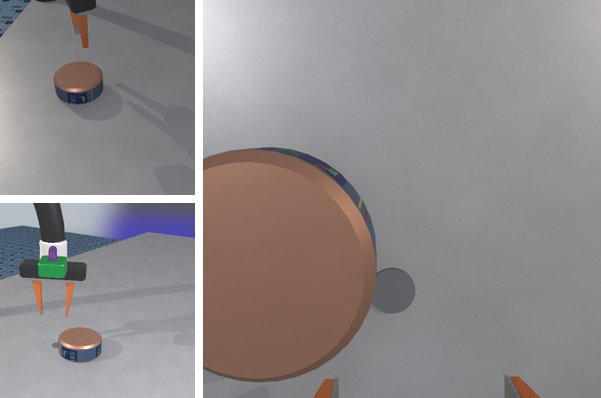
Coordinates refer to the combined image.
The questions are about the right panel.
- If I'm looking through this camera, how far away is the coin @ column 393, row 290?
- The camera is separated from the coin @ column 393, row 290 by 17.9 cm.
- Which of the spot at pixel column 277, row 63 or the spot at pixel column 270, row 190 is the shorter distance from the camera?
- Looking at the spot at pixel column 277, row 63 and the spot at pixel column 270, row 190, what sits nearer the lens is the spot at pixel column 270, row 190.
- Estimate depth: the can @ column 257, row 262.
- The can @ column 257, row 262 is at a depth of 14.0 cm.
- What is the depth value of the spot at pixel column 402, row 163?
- Looking through the camera, the spot at pixel column 402, row 163 is about 17.3 cm away.
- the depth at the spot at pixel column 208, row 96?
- The range from the camera to the spot at pixel column 208, row 96 is 16.4 cm.
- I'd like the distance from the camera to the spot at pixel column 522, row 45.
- Looking through the camera, the spot at pixel column 522, row 45 is about 16.9 cm away.
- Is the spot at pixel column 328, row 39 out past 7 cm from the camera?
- yes
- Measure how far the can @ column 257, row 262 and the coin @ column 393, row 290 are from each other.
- The straight-line distance between the can @ column 257, row 262 and the coin @ column 393, row 290 is 6.2 cm.
